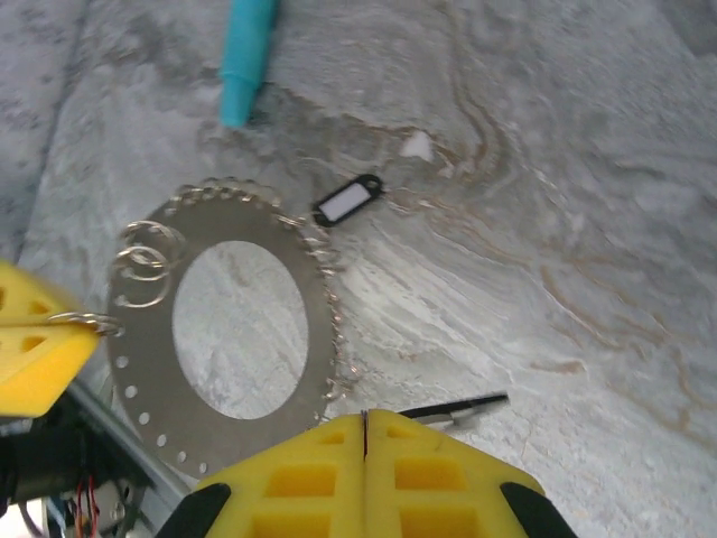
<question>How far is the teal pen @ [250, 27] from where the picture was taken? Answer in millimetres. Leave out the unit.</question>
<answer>334</answer>
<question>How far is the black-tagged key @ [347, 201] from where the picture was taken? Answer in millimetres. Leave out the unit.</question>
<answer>286</answer>
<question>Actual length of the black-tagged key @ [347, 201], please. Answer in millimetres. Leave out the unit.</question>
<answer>53</answer>
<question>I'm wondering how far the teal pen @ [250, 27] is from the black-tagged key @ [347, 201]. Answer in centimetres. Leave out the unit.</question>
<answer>16.8</answer>
